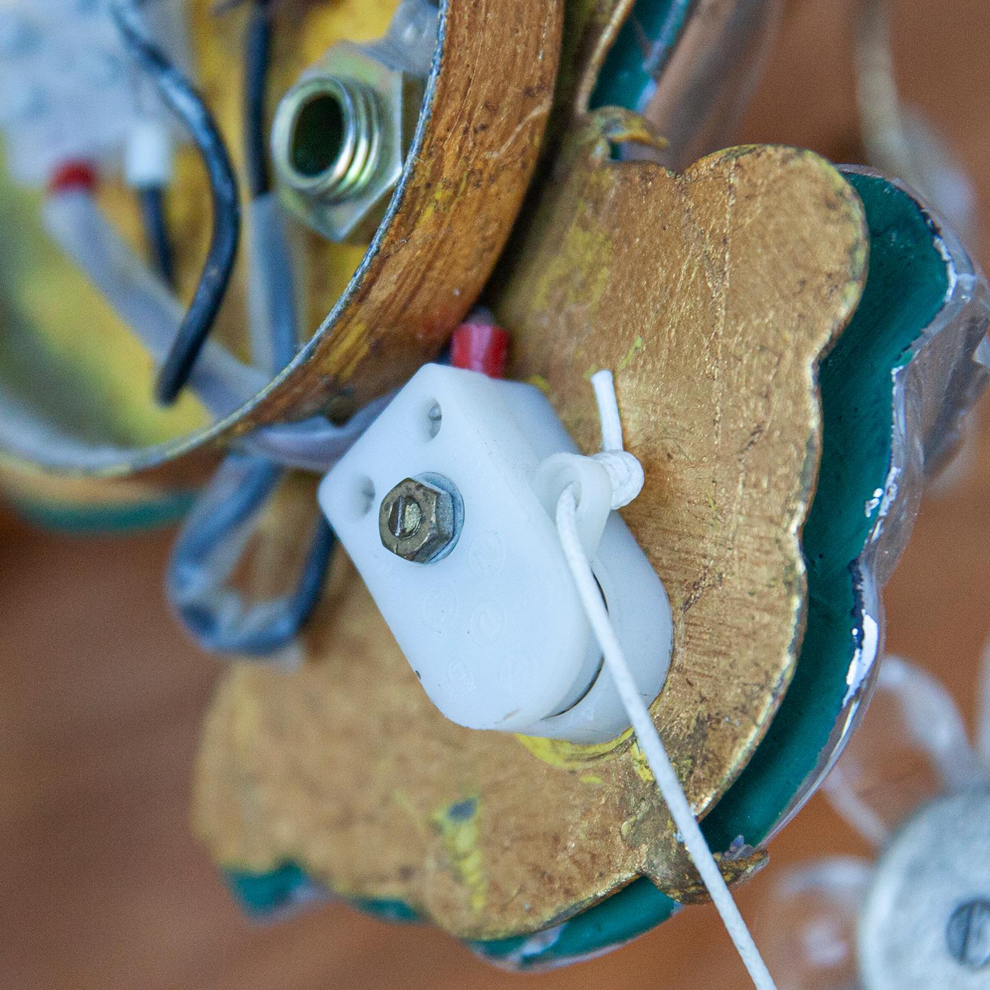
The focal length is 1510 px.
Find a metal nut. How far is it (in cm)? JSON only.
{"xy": [345, 140], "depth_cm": 11.9}
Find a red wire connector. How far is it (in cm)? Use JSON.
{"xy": [480, 347], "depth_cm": 12.3}
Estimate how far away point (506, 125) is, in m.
0.115
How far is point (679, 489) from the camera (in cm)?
11.3
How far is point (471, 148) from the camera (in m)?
0.113
